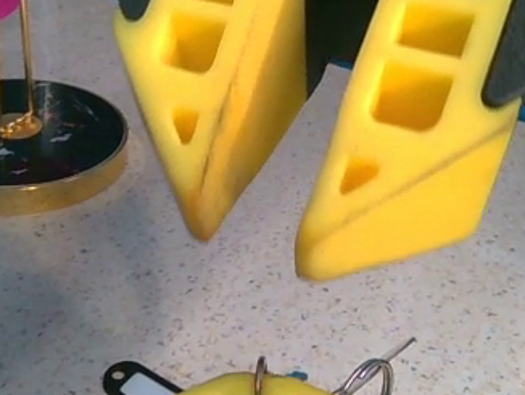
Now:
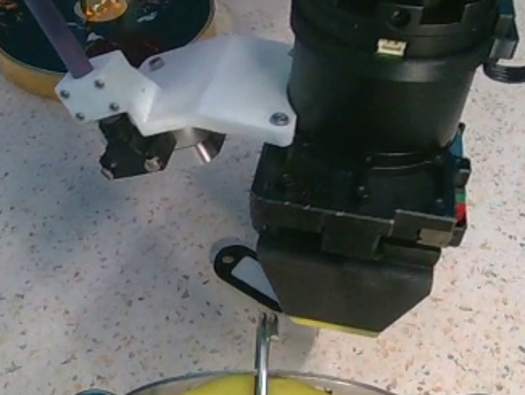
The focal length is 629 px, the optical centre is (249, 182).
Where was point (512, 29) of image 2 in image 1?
moved
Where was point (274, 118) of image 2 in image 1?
moved
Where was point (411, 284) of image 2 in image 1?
hidden
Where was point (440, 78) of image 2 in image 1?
moved
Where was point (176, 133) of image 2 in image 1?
moved
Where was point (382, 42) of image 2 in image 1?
moved
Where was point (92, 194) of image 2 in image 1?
out of view
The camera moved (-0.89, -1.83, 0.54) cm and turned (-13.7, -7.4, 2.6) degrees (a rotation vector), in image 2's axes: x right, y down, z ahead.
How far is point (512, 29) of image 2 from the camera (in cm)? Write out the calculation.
Same point in image 1: it moved, so can't triangulate
Depth by eye ≈ 17.6 cm
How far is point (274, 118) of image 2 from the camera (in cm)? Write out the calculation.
Same point in image 1: it moved, so can't triangulate
Depth by eye ≈ 19.4 cm
